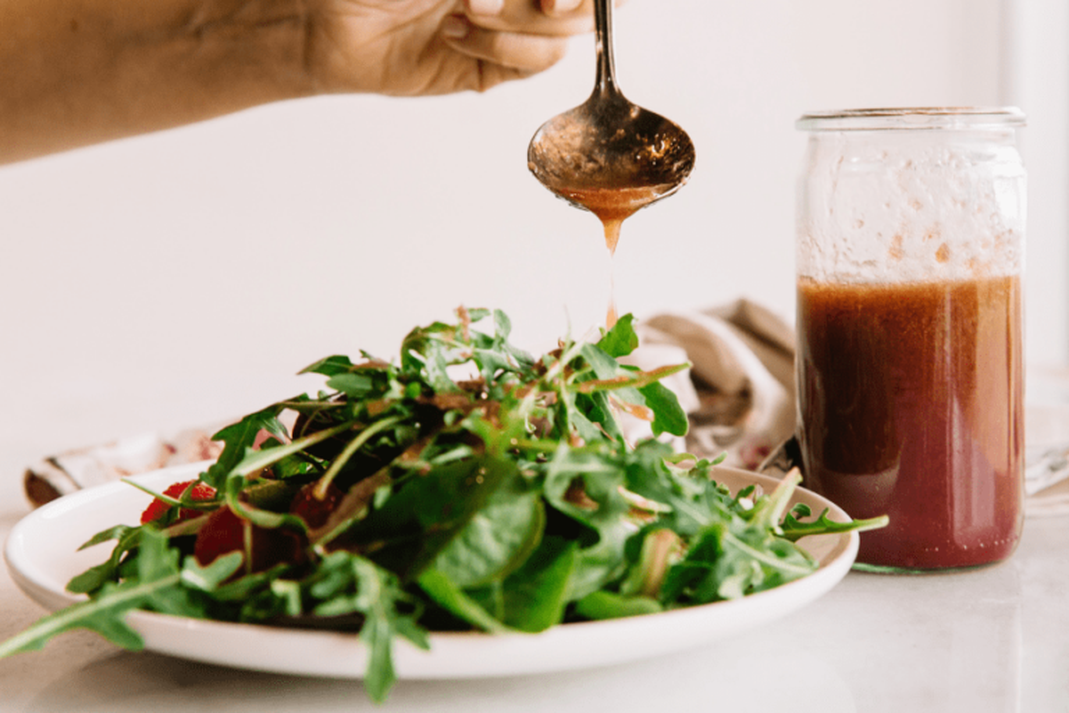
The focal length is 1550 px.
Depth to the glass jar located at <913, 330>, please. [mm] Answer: 458 mm.
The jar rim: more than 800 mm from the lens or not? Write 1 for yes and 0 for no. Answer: 0
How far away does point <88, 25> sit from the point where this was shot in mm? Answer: 665 mm.
